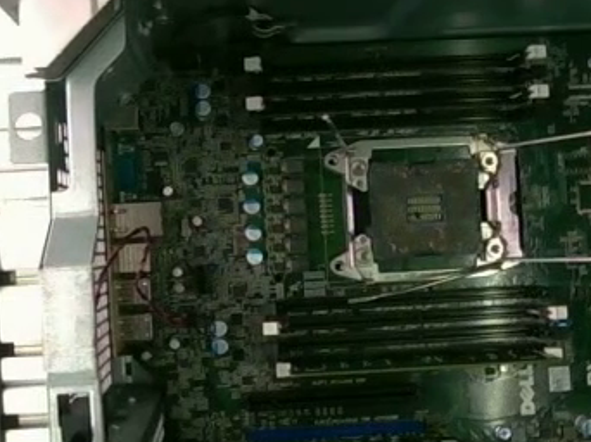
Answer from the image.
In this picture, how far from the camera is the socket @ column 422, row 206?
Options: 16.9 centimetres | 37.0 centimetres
37.0 centimetres
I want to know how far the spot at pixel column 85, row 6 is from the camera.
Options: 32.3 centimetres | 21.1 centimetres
21.1 centimetres
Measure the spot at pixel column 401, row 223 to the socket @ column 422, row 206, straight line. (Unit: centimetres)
1.5 centimetres
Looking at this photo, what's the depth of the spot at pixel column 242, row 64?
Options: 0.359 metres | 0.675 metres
0.359 metres
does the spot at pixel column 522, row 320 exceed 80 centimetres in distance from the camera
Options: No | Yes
No
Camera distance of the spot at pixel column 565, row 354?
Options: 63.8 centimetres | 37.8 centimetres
37.8 centimetres
